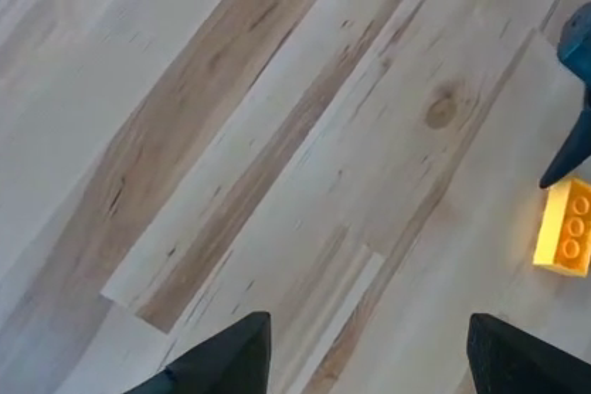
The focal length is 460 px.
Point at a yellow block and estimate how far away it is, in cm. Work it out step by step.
Position in the image: (567, 235)
Edge pixels: (559, 273), (579, 180)
Apparent size = √((579 - 559)² + (273 - 180)²) = 95 px
Physical size ≈ 6.8 cm
Distance = focal length · physical size / apparent size = 460 · 6.8 / 95 = 32.9 cm
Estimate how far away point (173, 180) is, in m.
0.266
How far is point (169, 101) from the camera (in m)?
0.265
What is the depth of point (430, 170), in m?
0.312
